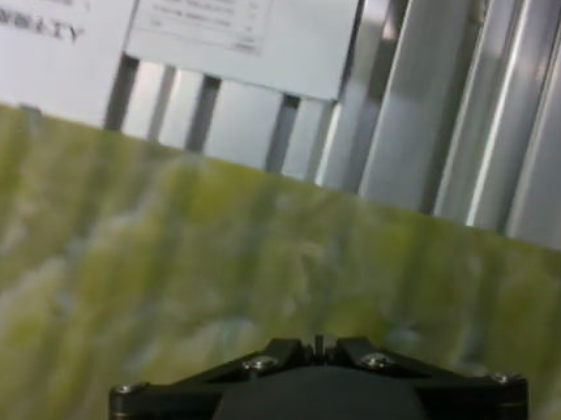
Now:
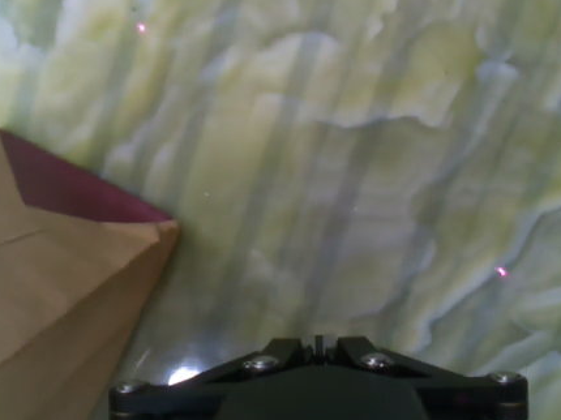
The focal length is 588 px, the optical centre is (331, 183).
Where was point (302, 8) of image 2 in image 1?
[221, 299]
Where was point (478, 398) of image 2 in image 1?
on the gripper
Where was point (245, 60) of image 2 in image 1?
[171, 352]
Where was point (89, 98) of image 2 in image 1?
[15, 405]
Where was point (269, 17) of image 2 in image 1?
[191, 310]
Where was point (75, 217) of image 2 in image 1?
out of view
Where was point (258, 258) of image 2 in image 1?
out of view
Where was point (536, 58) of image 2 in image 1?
[437, 323]
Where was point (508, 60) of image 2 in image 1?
[413, 328]
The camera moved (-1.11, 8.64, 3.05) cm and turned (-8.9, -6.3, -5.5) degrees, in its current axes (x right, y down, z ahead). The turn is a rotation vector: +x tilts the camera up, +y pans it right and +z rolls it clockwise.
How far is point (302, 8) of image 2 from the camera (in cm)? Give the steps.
In image 1: (221, 299)
Lens distortion: small
Corrected for the turn = (221, 299) rotated by (8.9, 6.3, 5.5) degrees = (282, 198)
Parallax in y = 198 - 8 = 190 px
Pixels from centre = 198 - 183 = 15 px
Depth = (focal length * move down - pixels from centre * move ahead) / parallax = (588 * 8.64 - 15 * 3.05) / 190 = (5080.32 - 45.75) / 190 = 5034.57 / 190 = 26.5 cm
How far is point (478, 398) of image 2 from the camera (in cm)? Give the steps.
In image 1: it moves with the camera, so can't triangulate
Depth ≈ 11.5 cm
